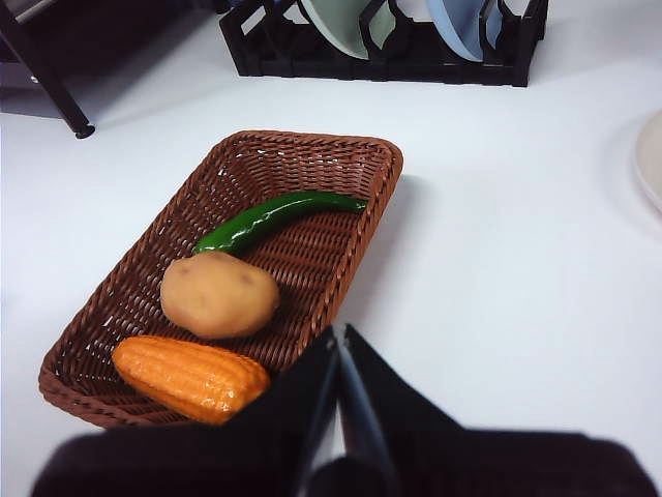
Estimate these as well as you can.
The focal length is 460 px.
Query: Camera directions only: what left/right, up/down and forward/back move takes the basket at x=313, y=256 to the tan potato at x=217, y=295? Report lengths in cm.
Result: left: 6.2; down: 2.6; back: 8.6
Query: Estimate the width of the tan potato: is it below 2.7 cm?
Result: Nope
